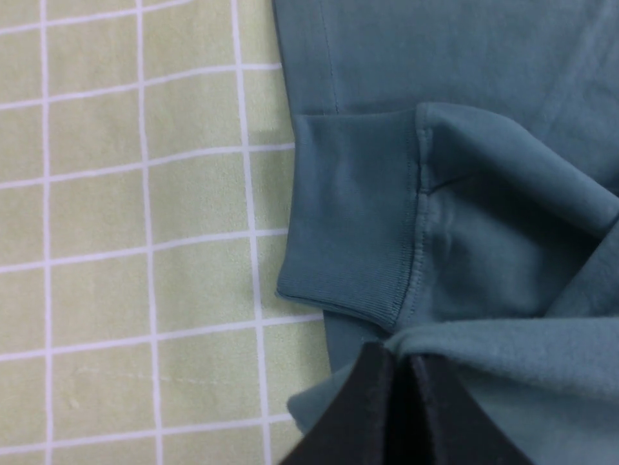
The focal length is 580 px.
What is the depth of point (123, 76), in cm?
27.9
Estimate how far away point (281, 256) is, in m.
0.26
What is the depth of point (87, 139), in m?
0.27
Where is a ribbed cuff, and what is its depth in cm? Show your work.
Pixel: (349, 256)
Edge pixels: (341, 312), (360, 116)
Apparent span = √((360 − 341)² + (312 − 116)²) = 197 px
Actual span ≈ 8.9 cm
Depth = focal length × actual span / apparent span = 580 × 8.9 / 197 = 26.2 cm
